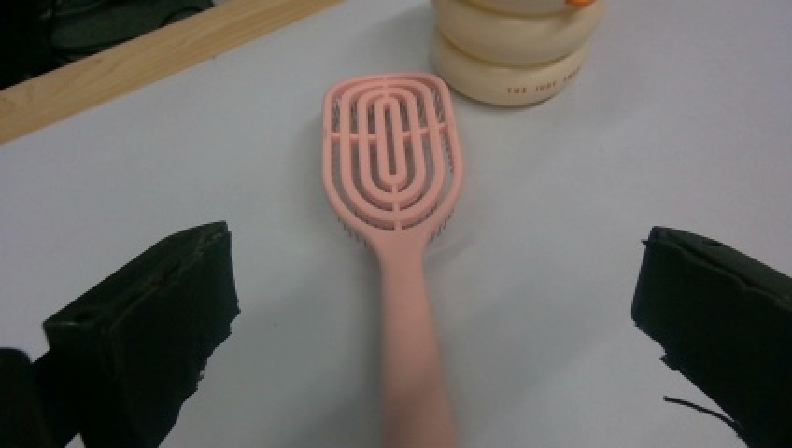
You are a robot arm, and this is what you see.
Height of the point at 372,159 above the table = 2.7cm
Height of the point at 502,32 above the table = 5.7cm
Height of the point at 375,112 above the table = 3.4cm
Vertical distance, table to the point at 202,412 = 0.0cm
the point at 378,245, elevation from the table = 2.4cm
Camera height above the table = 19.9cm
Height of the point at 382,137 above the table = 3.4cm
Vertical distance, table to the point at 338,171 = 2.9cm
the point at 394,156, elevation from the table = 3.2cm
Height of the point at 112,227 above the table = 0.0cm
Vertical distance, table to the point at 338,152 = 2.9cm
